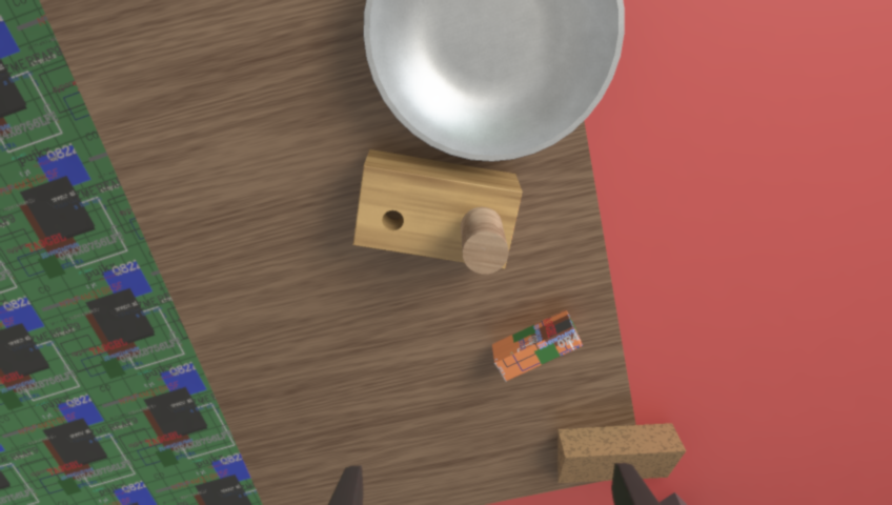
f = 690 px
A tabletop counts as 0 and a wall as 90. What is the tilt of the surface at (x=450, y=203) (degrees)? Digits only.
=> 0
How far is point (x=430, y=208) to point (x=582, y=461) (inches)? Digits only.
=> 8
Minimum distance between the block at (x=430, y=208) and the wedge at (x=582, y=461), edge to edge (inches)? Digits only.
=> 6
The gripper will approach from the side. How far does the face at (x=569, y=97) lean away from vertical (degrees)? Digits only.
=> 42
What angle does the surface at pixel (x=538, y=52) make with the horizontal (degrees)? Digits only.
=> 0
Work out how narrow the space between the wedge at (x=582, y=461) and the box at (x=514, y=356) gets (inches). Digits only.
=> 3
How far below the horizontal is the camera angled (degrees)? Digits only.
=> 68
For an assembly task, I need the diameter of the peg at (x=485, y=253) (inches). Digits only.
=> 1
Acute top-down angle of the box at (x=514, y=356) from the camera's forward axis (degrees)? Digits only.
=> 63
